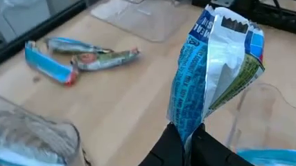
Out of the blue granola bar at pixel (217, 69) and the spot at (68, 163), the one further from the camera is the spot at (68, 163).
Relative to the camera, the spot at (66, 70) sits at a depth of 416 millimeters.
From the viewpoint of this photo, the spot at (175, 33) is 528 millimeters away.
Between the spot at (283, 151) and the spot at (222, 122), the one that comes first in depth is the spot at (283, 151).
